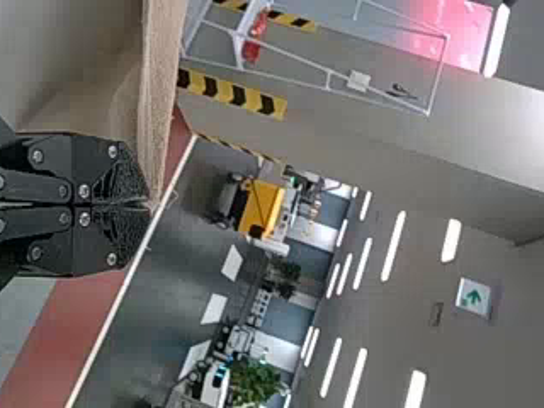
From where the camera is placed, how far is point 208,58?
2375 millimetres

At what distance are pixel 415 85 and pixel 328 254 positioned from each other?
9077mm

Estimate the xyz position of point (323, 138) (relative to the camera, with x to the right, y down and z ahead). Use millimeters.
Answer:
(318, -403, 2271)

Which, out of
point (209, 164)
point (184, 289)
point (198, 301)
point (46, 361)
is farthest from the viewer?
point (198, 301)

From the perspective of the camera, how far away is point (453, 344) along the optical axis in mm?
3464

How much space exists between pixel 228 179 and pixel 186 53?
7.287 feet

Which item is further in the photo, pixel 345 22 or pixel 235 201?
pixel 235 201

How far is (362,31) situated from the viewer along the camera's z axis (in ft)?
7.955

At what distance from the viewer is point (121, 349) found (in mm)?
3128

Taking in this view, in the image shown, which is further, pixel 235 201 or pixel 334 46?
pixel 235 201

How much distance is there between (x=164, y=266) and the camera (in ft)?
11.115

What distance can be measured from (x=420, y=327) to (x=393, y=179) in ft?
8.884

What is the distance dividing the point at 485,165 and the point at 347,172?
84.5cm

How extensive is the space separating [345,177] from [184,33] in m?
1.422

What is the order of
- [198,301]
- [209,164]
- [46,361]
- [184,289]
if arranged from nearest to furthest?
[46,361] → [209,164] → [184,289] → [198,301]

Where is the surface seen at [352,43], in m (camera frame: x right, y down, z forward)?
(0.533, -1.062, 2.425)

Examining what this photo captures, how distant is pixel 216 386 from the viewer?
6.553m

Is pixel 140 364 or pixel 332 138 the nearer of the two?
pixel 332 138

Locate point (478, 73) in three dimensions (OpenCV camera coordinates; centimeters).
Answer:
(130.6, -82.4, 231.3)

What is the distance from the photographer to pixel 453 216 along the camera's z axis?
2608 mm

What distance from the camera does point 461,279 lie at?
3724 millimetres

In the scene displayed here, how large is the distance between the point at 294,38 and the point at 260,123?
62.3 cm

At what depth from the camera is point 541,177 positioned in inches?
81.37
